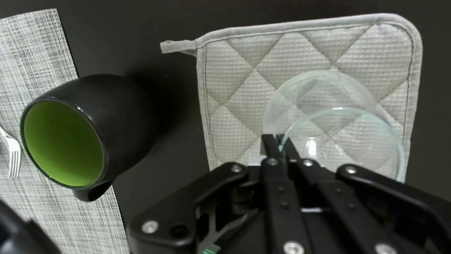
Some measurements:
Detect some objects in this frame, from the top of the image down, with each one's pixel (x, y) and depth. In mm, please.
- gray woven placemat: [35, 58]; 327 mm
- beige quilted pot holder: [239, 70]; 266 mm
- black and green mug: [82, 133]; 268 mm
- silver fork: [14, 146]; 388 mm

